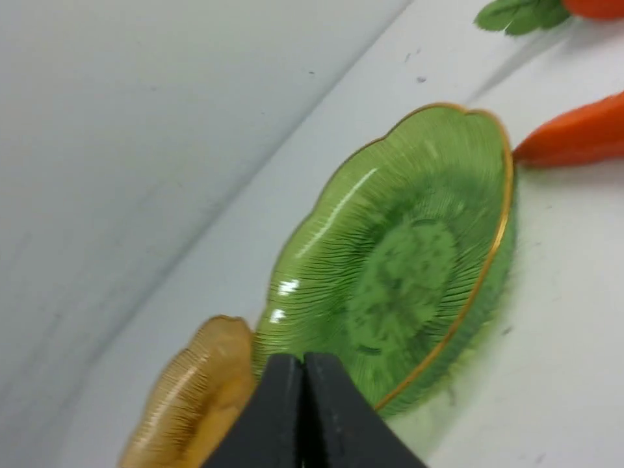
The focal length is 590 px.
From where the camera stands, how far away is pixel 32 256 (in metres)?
0.901

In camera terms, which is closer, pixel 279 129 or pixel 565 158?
pixel 565 158

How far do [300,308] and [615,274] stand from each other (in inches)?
9.63

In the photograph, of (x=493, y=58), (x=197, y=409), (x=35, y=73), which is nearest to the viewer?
(x=493, y=58)

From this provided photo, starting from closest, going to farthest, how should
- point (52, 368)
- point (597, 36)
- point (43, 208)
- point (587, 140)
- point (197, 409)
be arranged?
point (587, 140) < point (597, 36) < point (197, 409) < point (43, 208) < point (52, 368)

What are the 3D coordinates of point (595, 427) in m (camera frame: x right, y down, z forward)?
(0.117, 0.081, 0.251)

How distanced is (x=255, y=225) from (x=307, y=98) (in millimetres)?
191

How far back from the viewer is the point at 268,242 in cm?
67.0

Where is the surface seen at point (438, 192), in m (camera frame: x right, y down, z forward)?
(0.091, -0.030, 0.432)

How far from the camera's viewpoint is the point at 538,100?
40.3 cm

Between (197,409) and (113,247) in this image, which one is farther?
(113,247)

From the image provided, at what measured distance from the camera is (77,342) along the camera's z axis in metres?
1.016

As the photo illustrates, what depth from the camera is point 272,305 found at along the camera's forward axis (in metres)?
0.475

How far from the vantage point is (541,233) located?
1.095 feet

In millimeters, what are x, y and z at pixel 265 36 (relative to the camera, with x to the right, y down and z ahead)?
(-58, -244, 734)

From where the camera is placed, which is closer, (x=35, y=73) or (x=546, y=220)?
(x=546, y=220)

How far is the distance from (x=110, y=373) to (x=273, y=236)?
0.454m

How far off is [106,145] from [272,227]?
0.949ft

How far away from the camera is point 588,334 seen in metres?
0.277

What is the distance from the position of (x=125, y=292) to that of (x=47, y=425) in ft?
1.168

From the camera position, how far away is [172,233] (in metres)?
0.909

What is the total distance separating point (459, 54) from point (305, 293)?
0.253 meters

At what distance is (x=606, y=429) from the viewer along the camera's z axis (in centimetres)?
24.7
